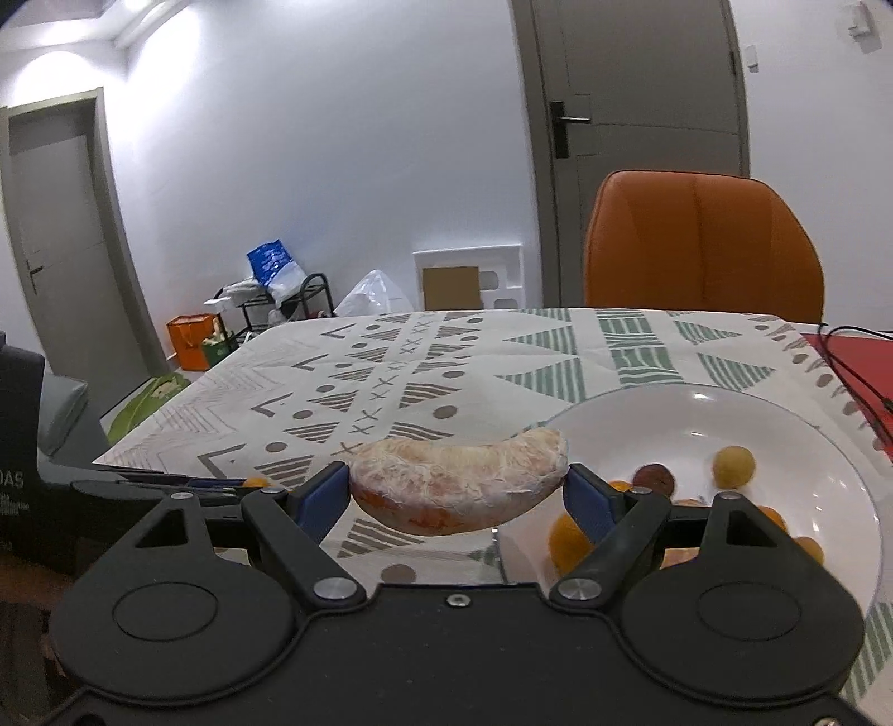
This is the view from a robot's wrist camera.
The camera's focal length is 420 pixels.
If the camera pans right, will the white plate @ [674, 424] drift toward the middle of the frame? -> yes
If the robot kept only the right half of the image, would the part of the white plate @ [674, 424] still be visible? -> yes
